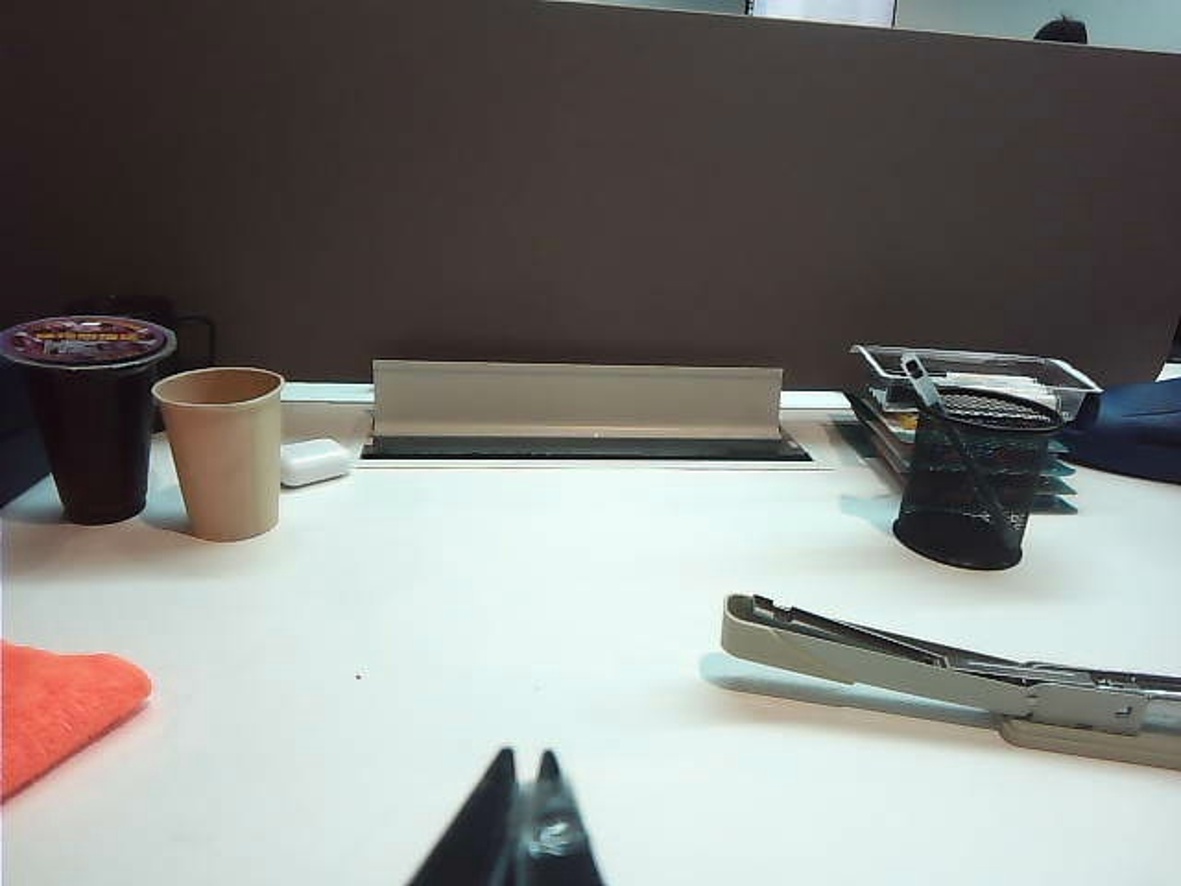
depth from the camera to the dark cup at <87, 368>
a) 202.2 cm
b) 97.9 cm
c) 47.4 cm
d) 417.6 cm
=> c
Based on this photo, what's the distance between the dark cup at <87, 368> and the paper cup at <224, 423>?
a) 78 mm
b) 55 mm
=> a
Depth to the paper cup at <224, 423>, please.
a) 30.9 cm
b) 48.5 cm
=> b
